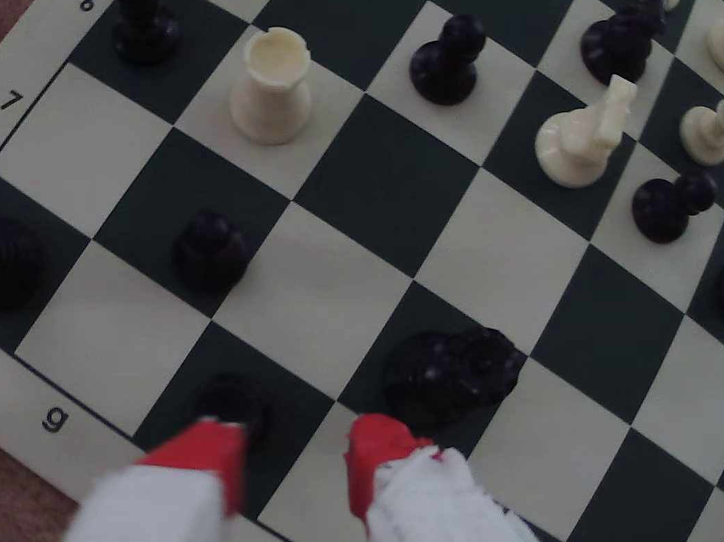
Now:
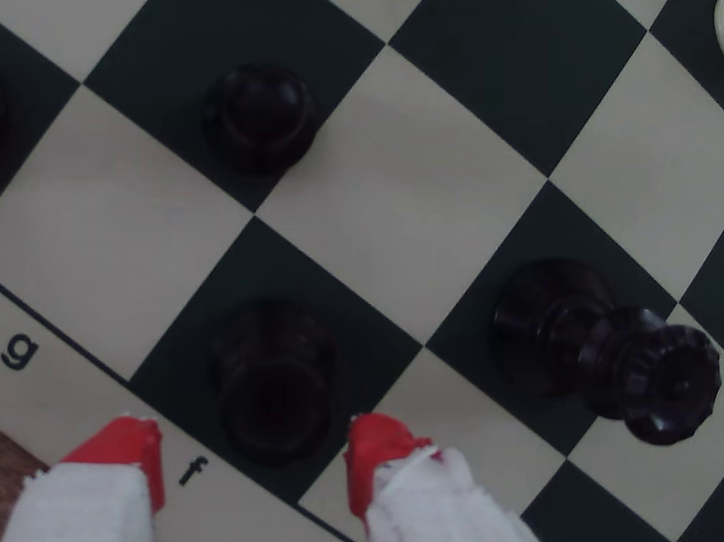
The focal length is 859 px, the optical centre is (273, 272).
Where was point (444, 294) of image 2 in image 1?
[346, 365]
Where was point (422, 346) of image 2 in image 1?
[335, 401]
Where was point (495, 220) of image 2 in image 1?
[377, 310]
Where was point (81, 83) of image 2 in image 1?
[91, 239]
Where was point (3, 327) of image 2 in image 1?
[43, 403]
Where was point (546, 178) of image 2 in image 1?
[412, 279]
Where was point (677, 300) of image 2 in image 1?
[527, 355]
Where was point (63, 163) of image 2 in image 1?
[82, 291]
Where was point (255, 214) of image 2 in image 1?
[211, 319]
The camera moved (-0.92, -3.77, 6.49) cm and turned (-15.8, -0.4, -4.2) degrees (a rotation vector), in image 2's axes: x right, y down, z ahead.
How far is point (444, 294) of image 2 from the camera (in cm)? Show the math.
Match in image 1: (346, 365)
Lens distortion: small
Without the rotation = (346, 365) rotated by (15.8, 0.4, 4.2) degrees = (354, 132)
Parallax in y = 132 − 294 = -162 px
Pixels from centre = 132 − 272 = -140 px
Depth = (focal length × move down − pixels from centre × move ahead) / parallax = (859 × (-3.77) − (-140) × 6.49) / (-162) = (-3238.43 − (-908.6)) / (-162) = -2329.83 / (-162) = 14.4 cm
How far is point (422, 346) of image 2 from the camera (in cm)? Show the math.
Match in image 1: (335, 401)
Lens distortion: small
Without the rotation = (335, 401) rotated by (15.8, 0.4, 4.2) degrees = (340, 167)
Parallax in y = 167 − 346 = -179 px
Pixels from centre = 167 − 272 = -105 px
Depth = (focal length × move down − pixels from centre × move ahead) / parallax = (859 × (-3.77) − (-105) × 6.49) / (-179) = (-3238.43 − (-681.45)) / (-179) = -2556.98 / (-179) = 14.3 cm
